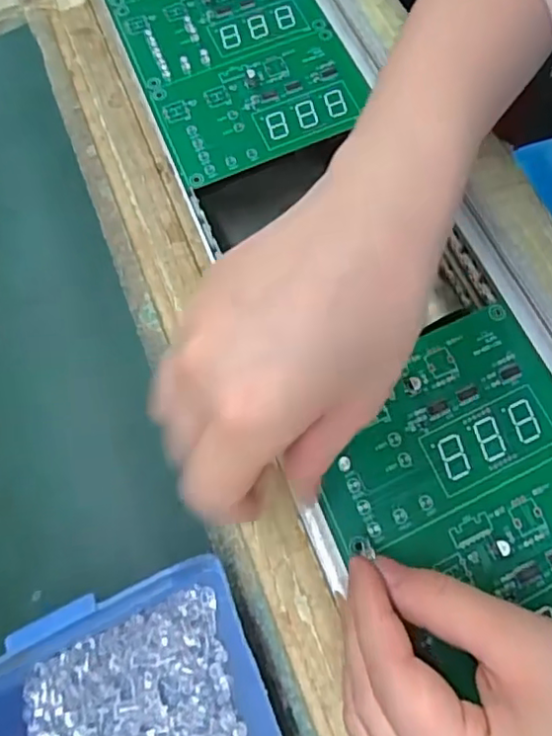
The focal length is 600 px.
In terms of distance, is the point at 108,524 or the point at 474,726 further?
the point at 108,524

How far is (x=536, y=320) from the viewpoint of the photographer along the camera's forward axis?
291 mm

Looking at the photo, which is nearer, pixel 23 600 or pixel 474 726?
pixel 474 726

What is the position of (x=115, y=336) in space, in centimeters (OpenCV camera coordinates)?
(-8.1, -1.9, 31.3)

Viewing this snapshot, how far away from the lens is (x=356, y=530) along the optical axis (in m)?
0.283

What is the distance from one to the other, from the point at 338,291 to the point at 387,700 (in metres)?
0.130

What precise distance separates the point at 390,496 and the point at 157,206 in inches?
7.43

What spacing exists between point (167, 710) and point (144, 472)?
9.3 cm

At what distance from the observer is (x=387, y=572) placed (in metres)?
0.248

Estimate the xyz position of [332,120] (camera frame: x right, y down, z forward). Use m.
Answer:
(0.033, -0.148, 0.336)

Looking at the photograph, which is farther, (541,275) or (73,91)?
(73,91)

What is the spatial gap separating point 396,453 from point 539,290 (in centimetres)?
10.8

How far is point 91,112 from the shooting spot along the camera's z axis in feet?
1.106

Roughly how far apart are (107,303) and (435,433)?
17.5 cm

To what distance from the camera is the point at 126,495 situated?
29.8 cm

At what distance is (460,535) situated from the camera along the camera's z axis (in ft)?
0.916

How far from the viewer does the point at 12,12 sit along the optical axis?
0.361 meters

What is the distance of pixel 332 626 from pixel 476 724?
3.09 inches

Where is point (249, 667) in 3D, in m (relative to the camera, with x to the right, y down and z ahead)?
(-0.008, 0.103, 0.240)

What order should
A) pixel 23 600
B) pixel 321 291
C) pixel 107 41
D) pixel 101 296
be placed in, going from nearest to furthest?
1. pixel 321 291
2. pixel 23 600
3. pixel 101 296
4. pixel 107 41

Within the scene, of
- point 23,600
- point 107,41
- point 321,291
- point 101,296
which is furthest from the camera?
point 107,41

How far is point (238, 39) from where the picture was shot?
13.99 inches

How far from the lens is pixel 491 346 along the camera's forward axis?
0.979ft
